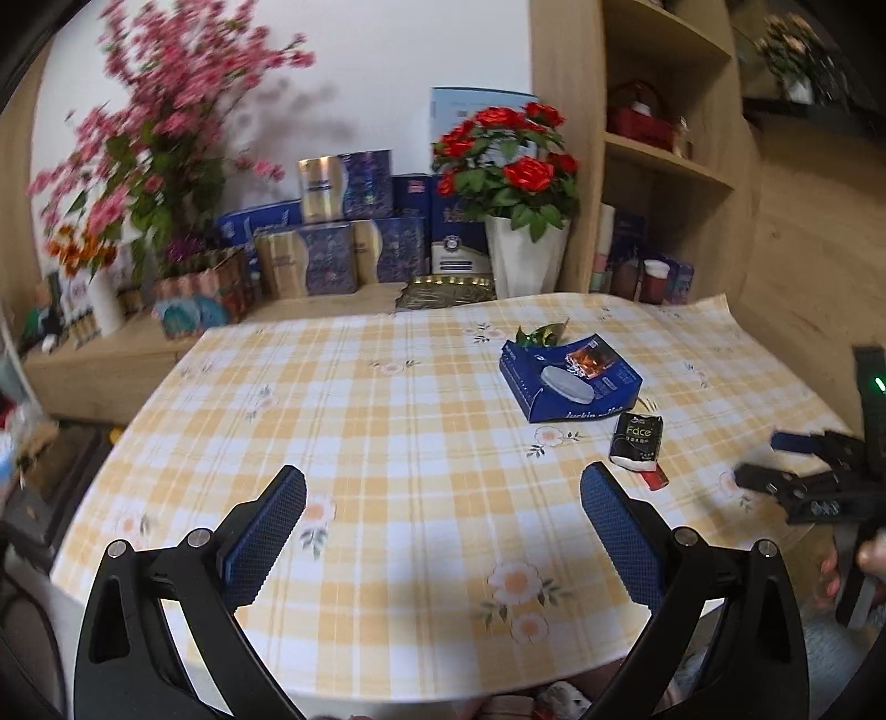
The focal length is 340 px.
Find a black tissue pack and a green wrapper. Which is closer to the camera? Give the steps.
Black tissue pack: pixel (636, 440), depth ≈ 29.6 cm
Green wrapper: pixel (540, 333), depth ≈ 47.1 cm
Comparison: 29.6 < 47.1
Closer: black tissue pack
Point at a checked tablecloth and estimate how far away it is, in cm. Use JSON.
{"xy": [387, 421], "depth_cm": 35.9}
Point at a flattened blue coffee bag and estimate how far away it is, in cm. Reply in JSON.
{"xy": [571, 382], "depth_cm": 35.7}
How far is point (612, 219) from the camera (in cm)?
59.6
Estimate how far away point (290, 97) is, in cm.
64.3
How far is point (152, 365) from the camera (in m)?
0.602
